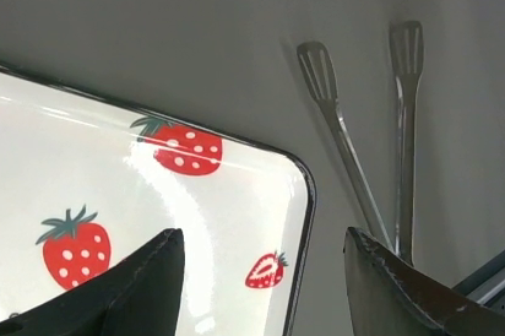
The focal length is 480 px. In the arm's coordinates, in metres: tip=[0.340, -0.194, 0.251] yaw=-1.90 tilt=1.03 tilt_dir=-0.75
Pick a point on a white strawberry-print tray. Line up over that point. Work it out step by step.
White strawberry-print tray: pixel (12, 184)
Spot straight below the gripper: (85, 214)
Error right in the picture: about -0.047 m
Error up in the picture: about 0.021 m
Picture right, in the arm's axes = (cos(yaw), sin(yaw)) = (cos(-1.90), sin(-1.90)) = (-0.323, -0.946)
Picture up, in the arm's axes = (-sin(yaw), cos(yaw)) = (0.946, -0.323)
Move = error right * picture right + error up * picture up = -0.047 * (-0.323, -0.946) + 0.021 * (0.946, -0.323) = (0.035, 0.038) m
New position = tip + move = (0.340, -0.194) + (0.035, 0.038) = (0.375, -0.156) m
Distance to move = sqrt(0.035^2 + 0.038^2) = 0.052 m
Lined up already (within 0.02 m)? 0.052 >= 0.02, so no
